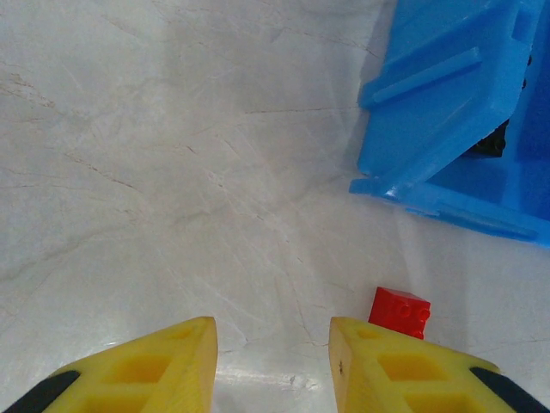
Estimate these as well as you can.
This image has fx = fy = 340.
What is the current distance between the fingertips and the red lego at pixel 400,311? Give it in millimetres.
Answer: 157 mm
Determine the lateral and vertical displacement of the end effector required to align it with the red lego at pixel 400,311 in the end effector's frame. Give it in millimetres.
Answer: 85 mm to the right, then 86 mm down
